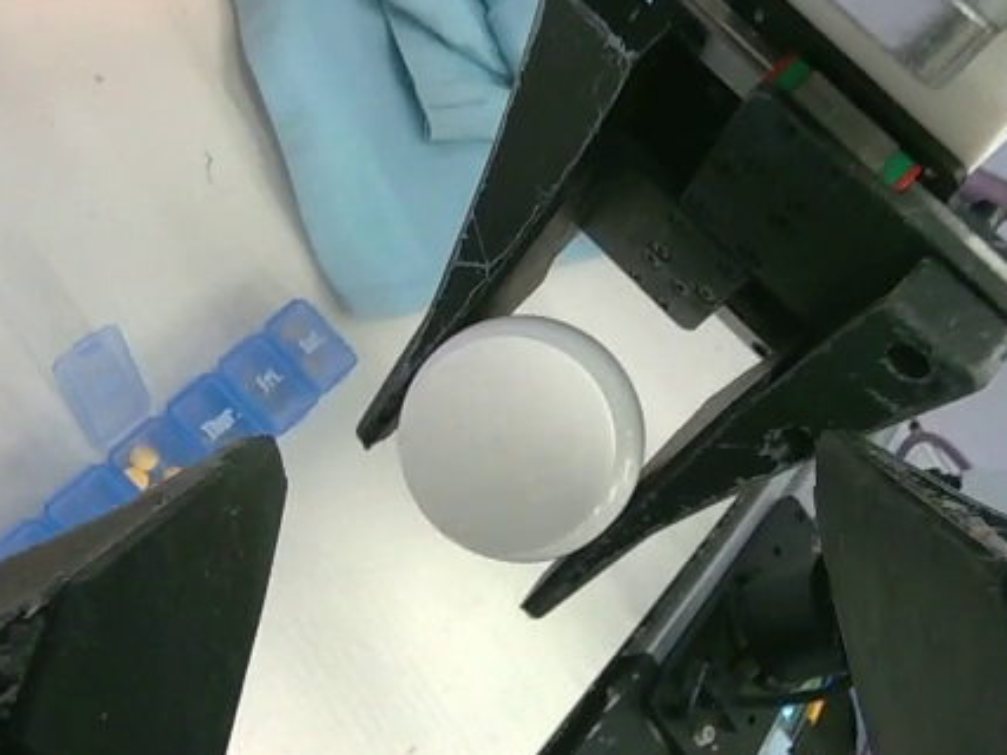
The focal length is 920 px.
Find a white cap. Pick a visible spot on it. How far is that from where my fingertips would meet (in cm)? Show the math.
Where the fingertips would meet: at (544, 452), depth ≈ 14.9 cm
White cap: at (522, 428), depth ≈ 16.1 cm
Forward = object depth - fingertip depth = 16.1 - 14.9 = 1.2 cm
Right of the fingertips ≈ -0.4 cm
Down from the fingertips ≈ -0.3 cm
Straight-line distance = sqrt(forward^2 + right^2 + down^2) = sqrt(1.2^2 + (-0.4)^2 + (-0.3)^2) = 1.3 cm
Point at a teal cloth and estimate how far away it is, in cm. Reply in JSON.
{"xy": [385, 5], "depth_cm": 50.4}
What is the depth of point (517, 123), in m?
0.172
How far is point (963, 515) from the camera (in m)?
0.104
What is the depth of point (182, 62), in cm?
44.0
